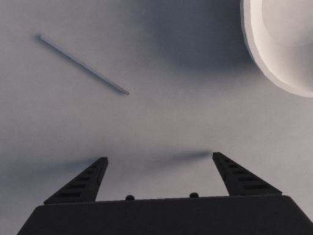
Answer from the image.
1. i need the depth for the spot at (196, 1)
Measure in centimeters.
10.3 centimeters
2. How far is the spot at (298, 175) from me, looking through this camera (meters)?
0.163 meters
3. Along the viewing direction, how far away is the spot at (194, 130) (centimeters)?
13.9 centimeters
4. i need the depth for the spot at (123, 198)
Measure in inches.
6.6 inches
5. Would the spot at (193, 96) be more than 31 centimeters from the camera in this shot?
nope
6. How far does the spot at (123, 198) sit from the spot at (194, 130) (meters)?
0.096 meters
